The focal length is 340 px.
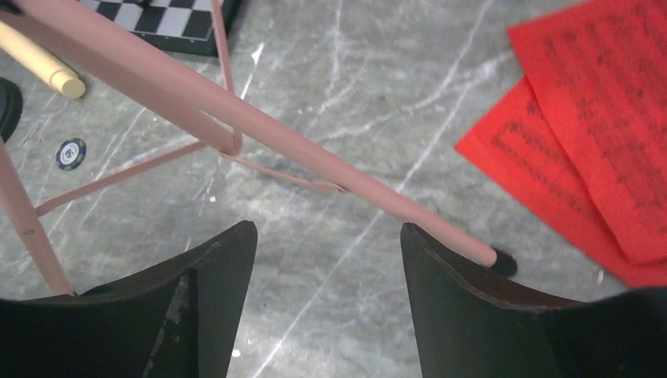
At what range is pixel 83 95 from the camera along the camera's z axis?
0.418m

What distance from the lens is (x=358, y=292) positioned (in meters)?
0.280

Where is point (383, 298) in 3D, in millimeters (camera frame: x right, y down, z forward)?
(35, 89, 274)

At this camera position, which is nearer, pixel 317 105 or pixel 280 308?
pixel 280 308

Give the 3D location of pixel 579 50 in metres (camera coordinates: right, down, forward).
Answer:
(0.201, -0.114, 0.283)

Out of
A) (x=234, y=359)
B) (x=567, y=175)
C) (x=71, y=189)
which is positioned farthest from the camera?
(x=71, y=189)

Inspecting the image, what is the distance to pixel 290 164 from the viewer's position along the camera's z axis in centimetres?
32.4

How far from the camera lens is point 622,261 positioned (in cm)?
23.9

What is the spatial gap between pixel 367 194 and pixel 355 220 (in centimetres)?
11.3

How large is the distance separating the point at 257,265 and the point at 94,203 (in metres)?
0.212

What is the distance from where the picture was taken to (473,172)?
28.1 centimetres

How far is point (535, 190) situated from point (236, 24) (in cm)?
34.9

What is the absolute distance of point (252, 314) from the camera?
29.7cm

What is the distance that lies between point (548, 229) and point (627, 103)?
11.9cm

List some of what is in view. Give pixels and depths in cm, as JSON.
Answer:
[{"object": "poker chip", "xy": [71, 153], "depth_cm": 39.4}]

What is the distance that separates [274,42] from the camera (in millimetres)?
365

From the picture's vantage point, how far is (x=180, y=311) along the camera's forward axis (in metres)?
0.082
